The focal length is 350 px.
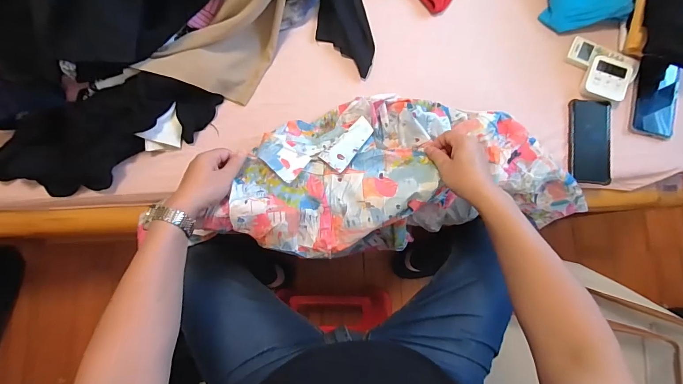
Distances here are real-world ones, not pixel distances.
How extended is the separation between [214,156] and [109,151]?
0.216m

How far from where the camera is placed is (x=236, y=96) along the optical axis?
2.246 feet

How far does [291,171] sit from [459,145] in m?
0.264

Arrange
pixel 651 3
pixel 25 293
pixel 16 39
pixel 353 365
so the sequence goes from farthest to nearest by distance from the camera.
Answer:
pixel 25 293 > pixel 651 3 > pixel 16 39 > pixel 353 365

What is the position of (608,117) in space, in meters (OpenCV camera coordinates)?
(0.511, -0.143, 0.669)

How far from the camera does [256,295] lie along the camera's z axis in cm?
64.3

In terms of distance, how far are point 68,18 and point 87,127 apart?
0.161 metres

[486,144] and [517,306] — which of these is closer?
[517,306]

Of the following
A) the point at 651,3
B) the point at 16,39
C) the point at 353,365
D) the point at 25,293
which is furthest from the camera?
the point at 25,293

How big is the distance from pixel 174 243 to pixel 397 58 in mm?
588

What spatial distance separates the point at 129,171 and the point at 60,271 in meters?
0.720

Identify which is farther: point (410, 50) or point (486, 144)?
point (410, 50)

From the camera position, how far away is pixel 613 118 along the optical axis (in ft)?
2.201

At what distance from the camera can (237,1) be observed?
1.963ft

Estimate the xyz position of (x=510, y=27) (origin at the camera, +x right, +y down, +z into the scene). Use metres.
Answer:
(0.357, -0.347, 0.737)

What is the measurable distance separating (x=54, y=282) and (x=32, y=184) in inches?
25.14

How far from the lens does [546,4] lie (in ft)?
2.361

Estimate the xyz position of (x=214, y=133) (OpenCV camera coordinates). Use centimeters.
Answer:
(-24.7, -11.5, 68.1)

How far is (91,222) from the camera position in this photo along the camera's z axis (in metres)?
0.688

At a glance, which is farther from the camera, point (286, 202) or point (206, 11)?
point (206, 11)

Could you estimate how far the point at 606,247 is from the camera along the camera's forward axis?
1123 mm

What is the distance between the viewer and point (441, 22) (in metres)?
0.754

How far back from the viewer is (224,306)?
60.2 centimetres
